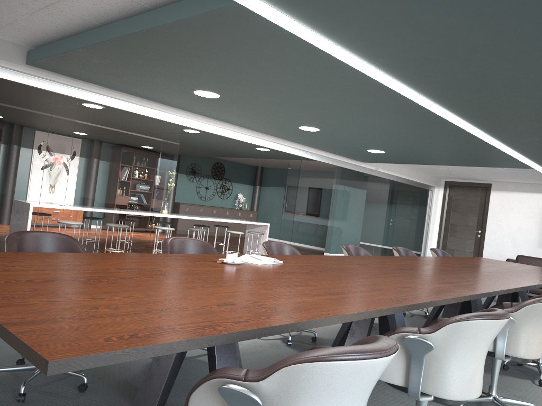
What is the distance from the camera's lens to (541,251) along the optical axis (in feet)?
31.0

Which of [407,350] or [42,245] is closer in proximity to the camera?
[407,350]

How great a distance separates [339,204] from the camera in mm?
8142

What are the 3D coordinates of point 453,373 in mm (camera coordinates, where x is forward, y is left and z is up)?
(1836, -713, -668)

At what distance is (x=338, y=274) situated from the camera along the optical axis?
2.85 meters

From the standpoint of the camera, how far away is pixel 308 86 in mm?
3684

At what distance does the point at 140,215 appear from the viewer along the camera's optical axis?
208 inches

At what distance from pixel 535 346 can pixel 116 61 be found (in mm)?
3450

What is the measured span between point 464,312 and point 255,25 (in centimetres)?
351

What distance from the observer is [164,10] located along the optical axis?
2740 millimetres

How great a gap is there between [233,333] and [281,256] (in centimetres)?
213

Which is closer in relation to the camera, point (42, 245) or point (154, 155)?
point (42, 245)

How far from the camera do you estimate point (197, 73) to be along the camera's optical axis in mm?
3731

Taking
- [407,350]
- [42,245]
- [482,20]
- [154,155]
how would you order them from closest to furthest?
[407,350]
[482,20]
[42,245]
[154,155]

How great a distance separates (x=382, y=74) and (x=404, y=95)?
577 millimetres

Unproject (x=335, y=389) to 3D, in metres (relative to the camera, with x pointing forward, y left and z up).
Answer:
(1.10, -0.15, -0.44)

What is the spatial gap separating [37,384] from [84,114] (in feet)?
9.85

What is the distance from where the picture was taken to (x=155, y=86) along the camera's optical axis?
4380 millimetres

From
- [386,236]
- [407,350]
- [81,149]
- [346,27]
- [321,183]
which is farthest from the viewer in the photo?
[386,236]

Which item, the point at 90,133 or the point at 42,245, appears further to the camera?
the point at 90,133

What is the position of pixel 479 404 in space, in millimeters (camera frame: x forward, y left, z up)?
(2928, -1302, -1259)

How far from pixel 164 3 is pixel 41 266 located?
1.75 metres

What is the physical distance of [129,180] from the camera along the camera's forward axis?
515 cm
